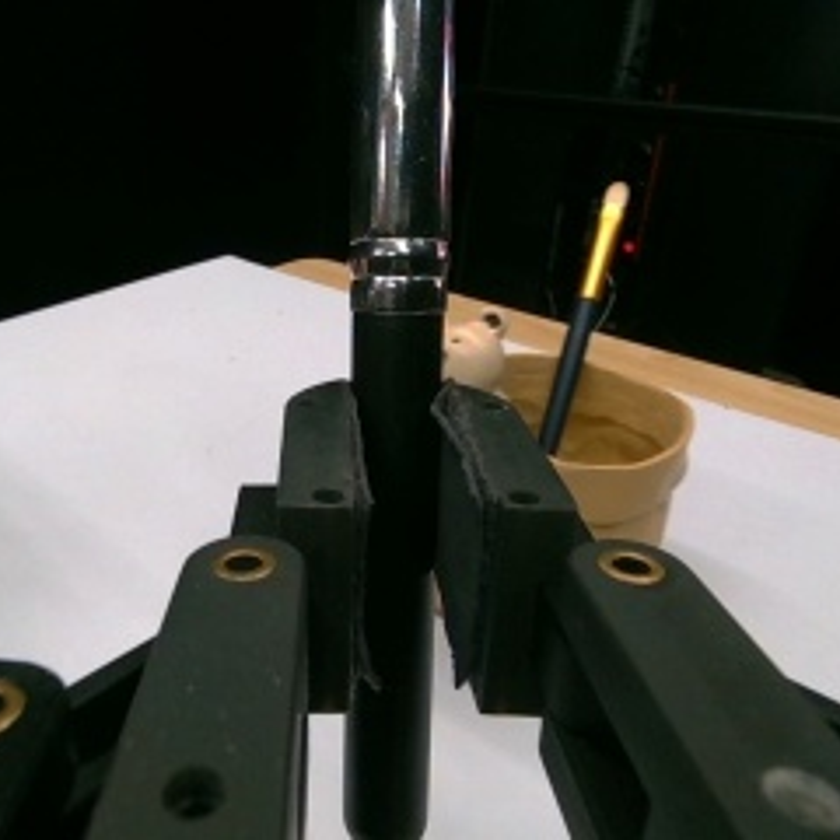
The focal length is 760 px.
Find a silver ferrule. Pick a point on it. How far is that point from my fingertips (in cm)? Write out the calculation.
Where the fingertips would meet: at (387, 463), depth ≈ 11.2 cm
Silver ferrule: at (397, 190), depth ≈ 8.4 cm
Forward = object depth - fingertip depth = 8.4 - 11.2 = -2.8 cm
Right of the fingertips ≈ -0.1 cm
Down from the fingertips ≈ -3.2 cm
Total distance = √(forward² + right² + down²) = √((-2.8)² + (-0.1)² + (-3.2)²) = 4.3 cm
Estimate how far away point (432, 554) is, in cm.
9.0
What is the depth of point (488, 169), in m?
1.48
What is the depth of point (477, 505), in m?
0.07
